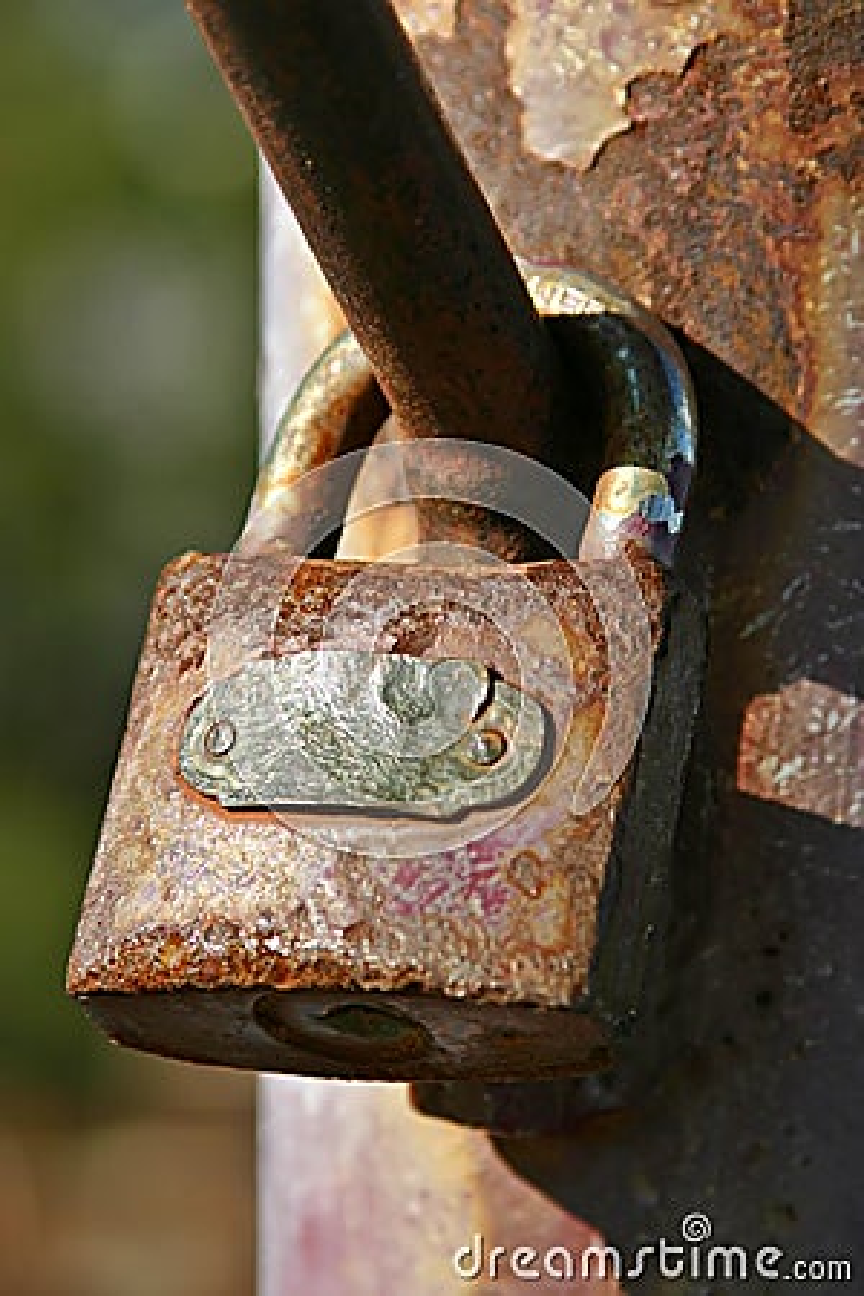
From where the picture was taken, pixel (802, 750) is about 18 inches away.
Between pixel (482, 108) and the metal plate on padlock at (364, 735), the greater distance from the camera belongs to pixel (482, 108).
The distance between the camera and the padlock shackle at (586, 341) comes out to 18 inches.
Taking depth into account, the rusty padlock at (404, 764) and pixel (802, 750) are 2 inches apart.
The distance between the lens and the rusty padlock at (404, 764) is 16 inches.
The camera sees pixel (468, 678) at a depth of 16 inches.
